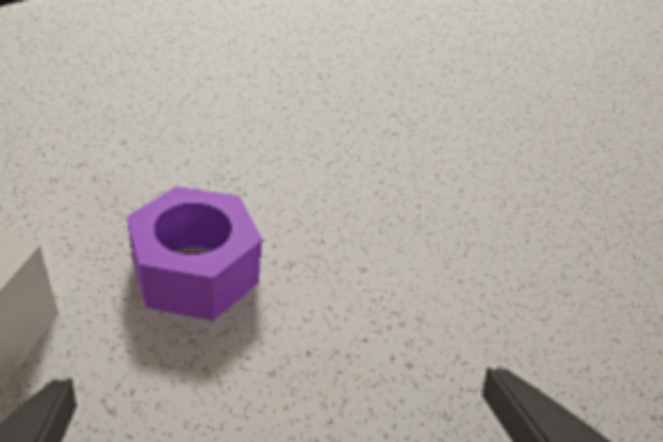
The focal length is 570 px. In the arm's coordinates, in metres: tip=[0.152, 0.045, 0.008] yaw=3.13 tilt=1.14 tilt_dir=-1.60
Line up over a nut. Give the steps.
Nut: pixel (199, 228)
Where the gripper would land if lowered straight down: (279, 426)
Offset right in the image: about -0.025 m
Offset up in the image: about 0.070 m
Image right, in the arm's axes = (cos(yaw), sin(yaw)) = (cos(3.13), sin(3.13)) = (-1.000, 0.012)
Image up, in the arm's axes = (-sin(yaw), cos(yaw)) = (-0.012, -1.000)
Move = offset right * image right + offset up * image up = -0.025 * (-1.000, 0.012) + 0.070 * (-0.012, -1.000) = (0.024, -0.070) m
New position = tip + move = (0.152, 0.045) + (0.024, -0.070) = (0.176, -0.025) m
Length of the move = sqrt(0.024^2 + (-0.070)^2) = 0.074 m
Already lined up (within 0.02 m)? 0.074 >= 0.02, so no
